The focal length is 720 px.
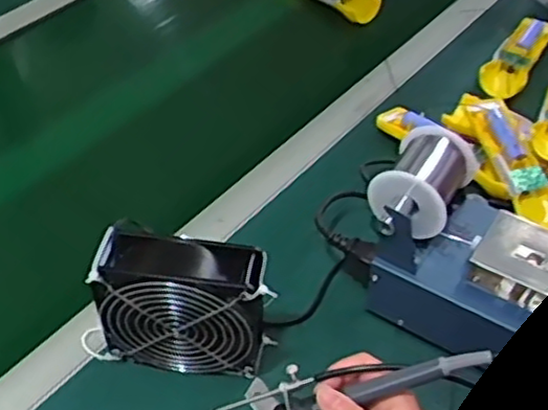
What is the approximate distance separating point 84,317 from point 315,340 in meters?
0.19

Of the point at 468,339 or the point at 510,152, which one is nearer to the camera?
the point at 468,339

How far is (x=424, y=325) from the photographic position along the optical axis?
575 mm

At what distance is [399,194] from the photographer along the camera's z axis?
1.778 ft

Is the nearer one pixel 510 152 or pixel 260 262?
pixel 260 262

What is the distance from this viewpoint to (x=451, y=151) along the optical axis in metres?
0.56

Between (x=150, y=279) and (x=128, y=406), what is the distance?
12.2cm

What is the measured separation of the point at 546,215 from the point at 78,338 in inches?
16.78

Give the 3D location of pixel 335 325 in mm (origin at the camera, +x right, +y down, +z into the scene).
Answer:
(52, 102, 604)

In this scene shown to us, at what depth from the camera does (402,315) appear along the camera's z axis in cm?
58.4

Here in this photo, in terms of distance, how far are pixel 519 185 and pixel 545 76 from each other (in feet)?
0.60

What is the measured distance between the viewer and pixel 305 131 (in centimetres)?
72.7

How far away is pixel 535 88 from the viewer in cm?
75.6

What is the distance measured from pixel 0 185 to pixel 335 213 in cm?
59.3

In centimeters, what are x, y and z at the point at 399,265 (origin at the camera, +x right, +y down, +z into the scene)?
(9.8, 4.7, 55.7)

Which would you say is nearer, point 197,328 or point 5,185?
point 197,328

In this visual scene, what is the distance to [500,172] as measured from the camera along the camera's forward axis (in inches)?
26.52

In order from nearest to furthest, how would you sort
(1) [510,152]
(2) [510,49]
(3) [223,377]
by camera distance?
(3) [223,377] < (1) [510,152] < (2) [510,49]

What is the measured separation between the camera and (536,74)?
2.527 ft

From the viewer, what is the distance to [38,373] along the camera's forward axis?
1.929 ft

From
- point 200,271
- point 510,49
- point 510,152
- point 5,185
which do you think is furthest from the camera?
point 5,185

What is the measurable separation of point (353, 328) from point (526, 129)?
0.27m

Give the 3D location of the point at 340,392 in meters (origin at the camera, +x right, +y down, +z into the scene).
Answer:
(0.042, 0.121, 0.459)
